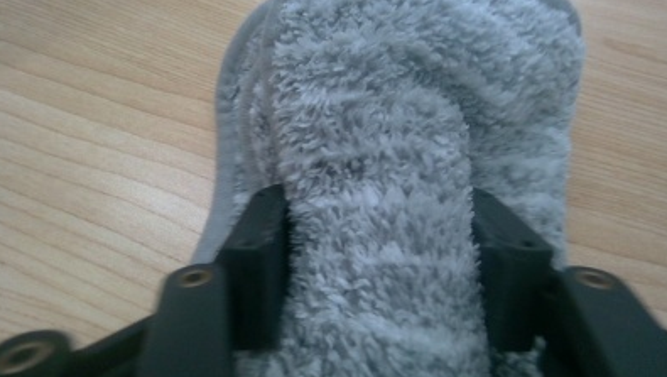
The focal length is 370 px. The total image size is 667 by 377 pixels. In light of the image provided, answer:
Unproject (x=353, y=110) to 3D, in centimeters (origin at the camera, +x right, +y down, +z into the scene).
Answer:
(0.5, -1.8, 8.8)

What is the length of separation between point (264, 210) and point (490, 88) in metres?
0.064

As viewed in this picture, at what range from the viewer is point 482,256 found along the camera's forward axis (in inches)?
2.95

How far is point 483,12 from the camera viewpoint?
0.093 m

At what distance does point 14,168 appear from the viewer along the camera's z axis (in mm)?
127

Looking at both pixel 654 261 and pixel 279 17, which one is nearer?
pixel 279 17

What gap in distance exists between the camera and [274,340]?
0.237 feet

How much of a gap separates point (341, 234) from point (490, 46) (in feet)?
0.198

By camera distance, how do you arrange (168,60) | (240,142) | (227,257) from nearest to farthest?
(227,257) → (240,142) → (168,60)

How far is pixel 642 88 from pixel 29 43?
0.257 metres

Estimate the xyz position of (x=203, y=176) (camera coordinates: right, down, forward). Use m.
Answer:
(-0.043, -0.004, 0.122)

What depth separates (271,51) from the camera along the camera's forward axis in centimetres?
9.4

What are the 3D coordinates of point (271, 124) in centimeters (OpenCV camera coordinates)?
(-1.6, -1.7, 9.6)

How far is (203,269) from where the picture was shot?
0.067m

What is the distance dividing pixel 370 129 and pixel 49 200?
0.109 meters

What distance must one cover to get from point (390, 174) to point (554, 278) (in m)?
0.038

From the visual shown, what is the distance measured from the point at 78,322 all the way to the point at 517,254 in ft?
0.376

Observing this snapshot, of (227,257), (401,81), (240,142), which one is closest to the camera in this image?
(227,257)

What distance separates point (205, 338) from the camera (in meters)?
0.051

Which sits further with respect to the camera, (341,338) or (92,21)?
(92,21)

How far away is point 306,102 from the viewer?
8.9 centimetres

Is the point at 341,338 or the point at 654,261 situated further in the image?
the point at 654,261

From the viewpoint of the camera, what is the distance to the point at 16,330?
102mm
